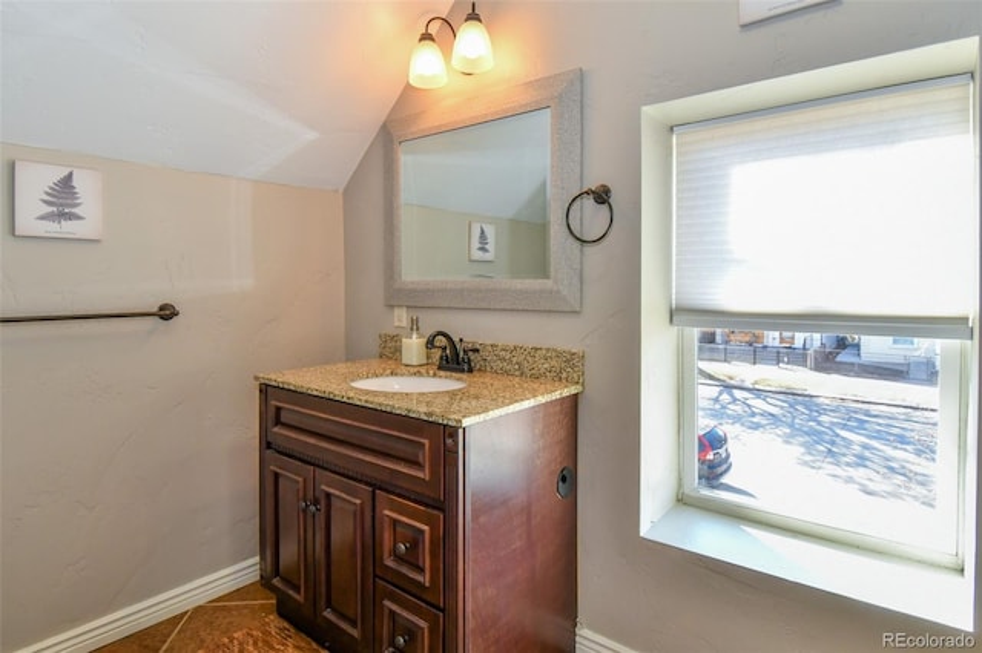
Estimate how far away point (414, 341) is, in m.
2.07
